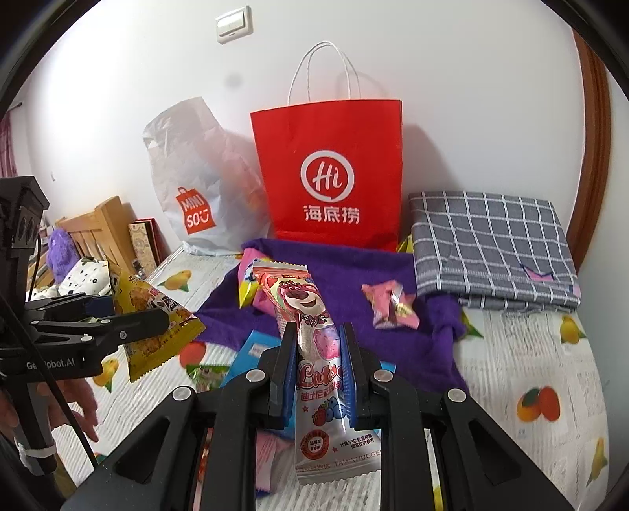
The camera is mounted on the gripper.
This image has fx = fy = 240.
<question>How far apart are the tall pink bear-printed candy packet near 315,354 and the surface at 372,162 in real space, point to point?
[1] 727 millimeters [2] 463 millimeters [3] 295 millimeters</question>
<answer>[3] 295 millimeters</answer>
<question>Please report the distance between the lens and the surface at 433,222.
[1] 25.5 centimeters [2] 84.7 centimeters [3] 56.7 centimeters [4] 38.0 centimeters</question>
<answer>[4] 38.0 centimeters</answer>
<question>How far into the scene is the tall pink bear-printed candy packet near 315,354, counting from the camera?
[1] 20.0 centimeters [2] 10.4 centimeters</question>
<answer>[2] 10.4 centimeters</answer>
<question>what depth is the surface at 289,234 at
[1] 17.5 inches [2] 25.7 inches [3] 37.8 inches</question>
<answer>[1] 17.5 inches</answer>
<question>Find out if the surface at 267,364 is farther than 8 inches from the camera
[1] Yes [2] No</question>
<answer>[2] No</answer>
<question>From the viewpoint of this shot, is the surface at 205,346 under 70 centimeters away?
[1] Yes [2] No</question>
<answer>[1] Yes</answer>
